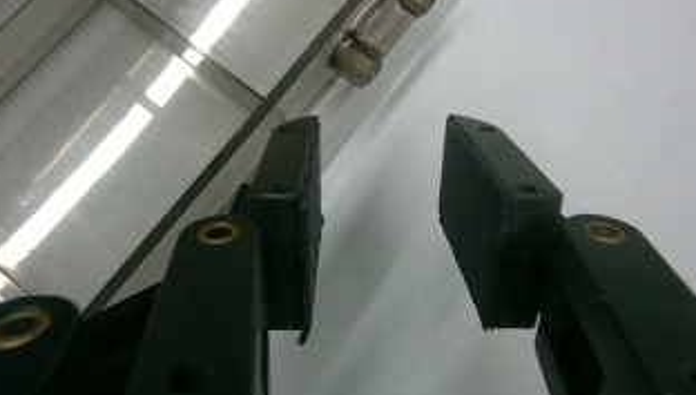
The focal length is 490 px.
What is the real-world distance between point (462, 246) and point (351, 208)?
0.043 metres

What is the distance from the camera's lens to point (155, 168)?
0.130m

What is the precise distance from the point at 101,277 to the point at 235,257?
0.073m

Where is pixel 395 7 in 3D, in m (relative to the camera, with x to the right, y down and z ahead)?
(0.012, -0.049, 0.124)

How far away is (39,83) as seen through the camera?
13.4cm

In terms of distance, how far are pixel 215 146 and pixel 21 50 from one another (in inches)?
2.48

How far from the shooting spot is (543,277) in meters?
0.078

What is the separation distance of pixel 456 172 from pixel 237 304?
0.175 ft

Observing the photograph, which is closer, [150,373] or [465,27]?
[150,373]

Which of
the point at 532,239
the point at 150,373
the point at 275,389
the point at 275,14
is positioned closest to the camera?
the point at 150,373

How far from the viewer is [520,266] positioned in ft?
0.259

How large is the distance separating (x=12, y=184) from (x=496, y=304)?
0.125 metres

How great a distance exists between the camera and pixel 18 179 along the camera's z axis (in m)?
0.128

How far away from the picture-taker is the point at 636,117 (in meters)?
0.139

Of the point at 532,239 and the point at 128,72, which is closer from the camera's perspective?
the point at 532,239

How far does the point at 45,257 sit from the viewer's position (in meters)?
0.124

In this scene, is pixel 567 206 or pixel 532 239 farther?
pixel 567 206

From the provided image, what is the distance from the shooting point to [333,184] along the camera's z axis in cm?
13.1

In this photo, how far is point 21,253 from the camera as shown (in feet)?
0.408

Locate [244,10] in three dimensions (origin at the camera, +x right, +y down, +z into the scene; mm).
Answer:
(-31, -55, 141)

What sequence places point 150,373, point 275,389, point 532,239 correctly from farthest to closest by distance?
point 275,389 → point 532,239 → point 150,373

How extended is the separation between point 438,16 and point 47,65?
0.113m

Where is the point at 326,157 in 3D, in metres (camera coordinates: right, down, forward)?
(-0.006, -0.011, 0.133)
